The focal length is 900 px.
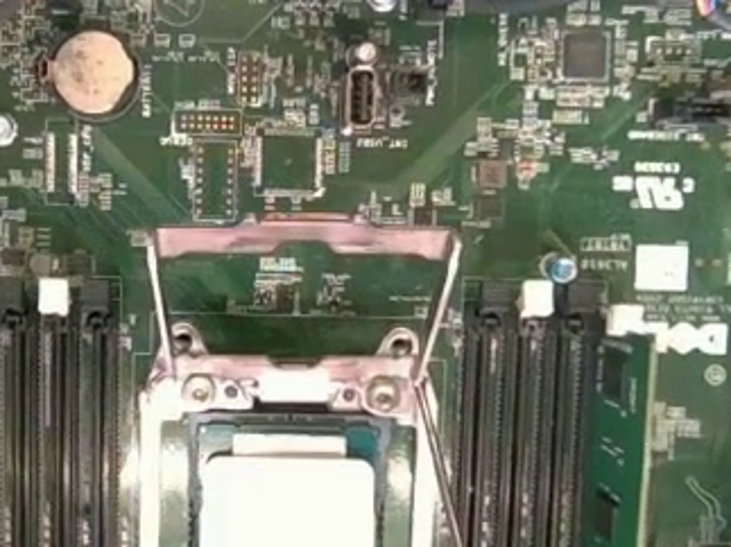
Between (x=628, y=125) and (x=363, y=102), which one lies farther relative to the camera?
(x=628, y=125)

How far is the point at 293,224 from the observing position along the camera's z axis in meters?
0.228

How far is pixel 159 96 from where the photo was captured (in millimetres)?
222

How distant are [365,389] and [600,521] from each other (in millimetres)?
66

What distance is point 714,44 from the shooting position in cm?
23.8

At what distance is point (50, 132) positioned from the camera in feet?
0.719

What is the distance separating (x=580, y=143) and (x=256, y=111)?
0.083m

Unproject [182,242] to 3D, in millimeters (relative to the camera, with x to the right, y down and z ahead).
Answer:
(-47, -8, 225)

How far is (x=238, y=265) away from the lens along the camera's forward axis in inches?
8.95

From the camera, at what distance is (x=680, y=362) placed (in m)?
0.243

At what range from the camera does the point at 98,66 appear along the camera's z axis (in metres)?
0.213

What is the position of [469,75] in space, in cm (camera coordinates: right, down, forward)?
(2.6, -5.0, 23.1)

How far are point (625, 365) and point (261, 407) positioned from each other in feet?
0.291

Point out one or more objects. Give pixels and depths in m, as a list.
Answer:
- metal retention plate (308, 229): 0.228 m
- green motherboard (288, 87): 0.225 m

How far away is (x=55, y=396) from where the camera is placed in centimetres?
22.2

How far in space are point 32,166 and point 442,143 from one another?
0.342 feet

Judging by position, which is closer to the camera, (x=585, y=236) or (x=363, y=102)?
(x=363, y=102)
